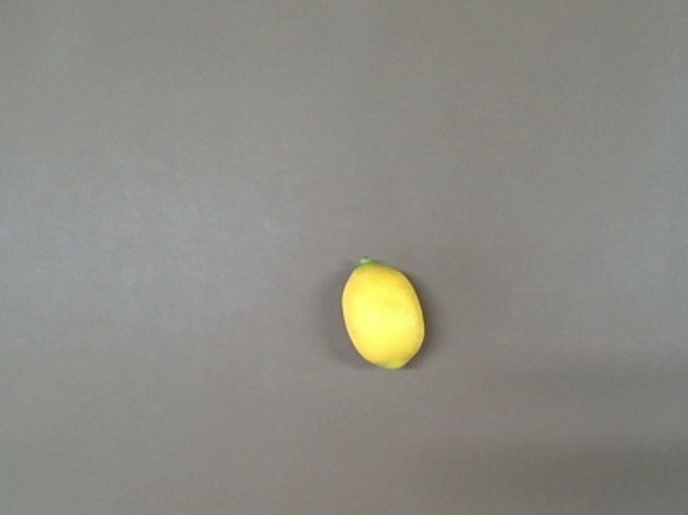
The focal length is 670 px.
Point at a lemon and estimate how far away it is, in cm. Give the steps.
Location: (383, 317)
Endpoints: (382, 264), (382, 367)
Size in the image = 367 − 264 = 103 px
Actual size ≈ 8.3 cm
Distance from the camera = focal length × actual size / size in the image = 670 × 8.3 / 103 = 54.0 cm
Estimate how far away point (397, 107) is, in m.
0.567
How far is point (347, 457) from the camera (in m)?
0.591
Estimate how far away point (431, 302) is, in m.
0.578
